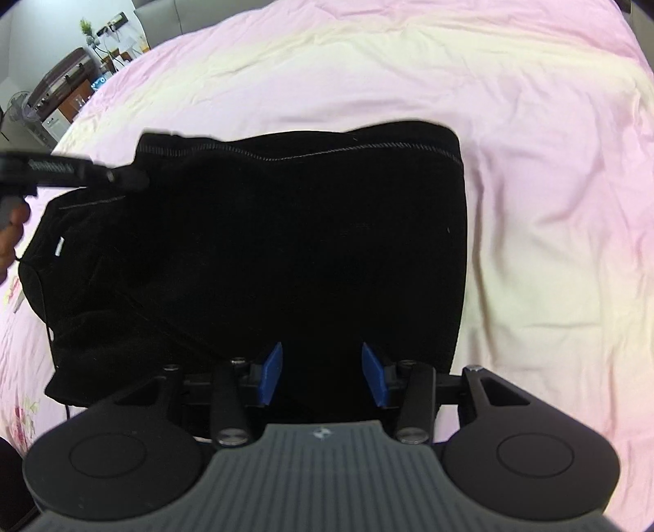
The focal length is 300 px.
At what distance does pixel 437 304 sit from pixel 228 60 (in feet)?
2.071

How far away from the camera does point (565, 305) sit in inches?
5.94

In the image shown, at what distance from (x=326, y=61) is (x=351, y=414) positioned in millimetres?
459

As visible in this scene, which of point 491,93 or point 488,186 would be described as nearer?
point 488,186

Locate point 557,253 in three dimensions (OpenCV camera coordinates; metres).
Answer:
(0.164, -0.013, 0.166)

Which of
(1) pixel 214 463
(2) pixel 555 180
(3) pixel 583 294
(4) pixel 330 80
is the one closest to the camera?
(1) pixel 214 463

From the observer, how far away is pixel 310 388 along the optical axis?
15.6 cm

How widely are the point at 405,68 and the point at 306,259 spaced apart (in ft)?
1.050

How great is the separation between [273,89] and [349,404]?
412 millimetres

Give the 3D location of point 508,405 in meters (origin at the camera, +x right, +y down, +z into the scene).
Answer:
(0.049, 0.035, 0.064)

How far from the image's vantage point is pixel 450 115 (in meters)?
0.262

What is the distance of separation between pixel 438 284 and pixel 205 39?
0.923 meters

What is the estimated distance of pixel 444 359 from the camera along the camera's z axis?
0.482ft

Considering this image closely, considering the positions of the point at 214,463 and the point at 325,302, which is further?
the point at 325,302

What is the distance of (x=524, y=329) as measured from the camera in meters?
0.156

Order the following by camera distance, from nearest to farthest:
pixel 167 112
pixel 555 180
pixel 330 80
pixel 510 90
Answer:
pixel 555 180, pixel 510 90, pixel 330 80, pixel 167 112

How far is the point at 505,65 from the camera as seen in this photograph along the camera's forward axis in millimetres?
286

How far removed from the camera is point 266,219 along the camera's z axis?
0.195m

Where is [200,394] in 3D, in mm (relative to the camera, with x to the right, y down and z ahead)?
(-36, 36, 79)

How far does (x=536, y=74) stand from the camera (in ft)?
0.848

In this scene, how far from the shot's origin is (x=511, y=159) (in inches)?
8.34

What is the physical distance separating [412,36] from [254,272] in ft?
1.521

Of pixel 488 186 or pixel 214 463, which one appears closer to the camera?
pixel 214 463
